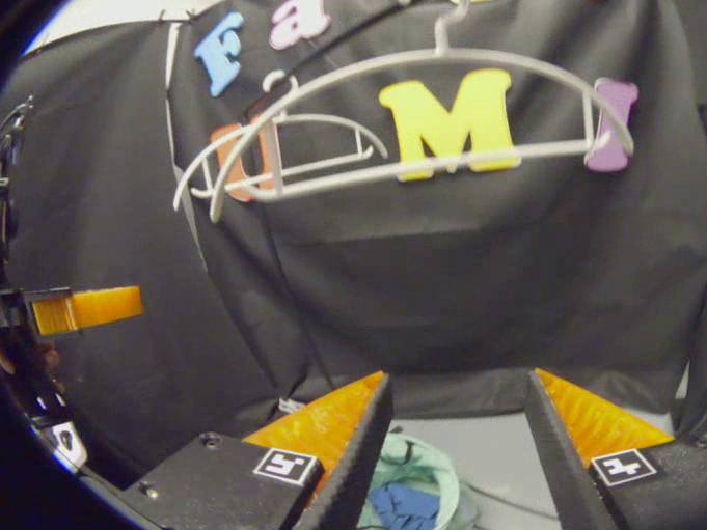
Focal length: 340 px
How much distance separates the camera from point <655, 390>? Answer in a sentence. The distance between the lens and point <655, 390> is 28.4 inches.
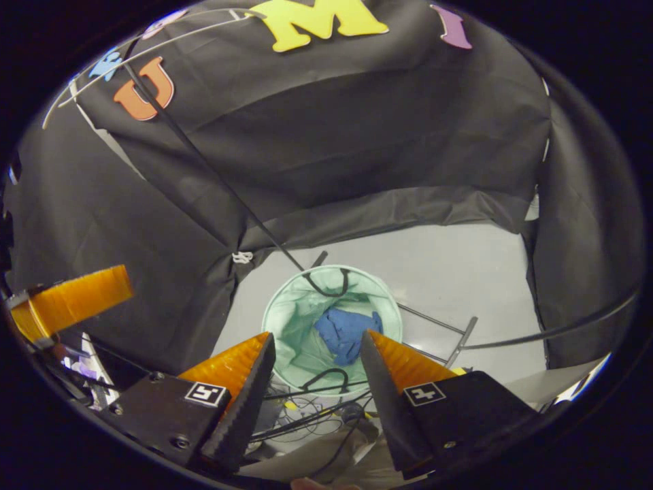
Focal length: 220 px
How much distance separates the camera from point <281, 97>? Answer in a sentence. The distance between the lens and point <281, 97> is 21.4 inches.
